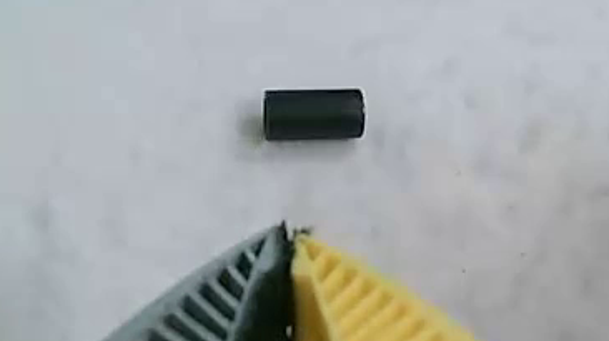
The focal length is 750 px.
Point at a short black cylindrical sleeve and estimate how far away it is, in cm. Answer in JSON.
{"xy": [315, 113], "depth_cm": 26.8}
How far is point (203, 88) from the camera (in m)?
0.290
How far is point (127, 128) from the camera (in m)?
0.276
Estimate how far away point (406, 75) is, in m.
0.302
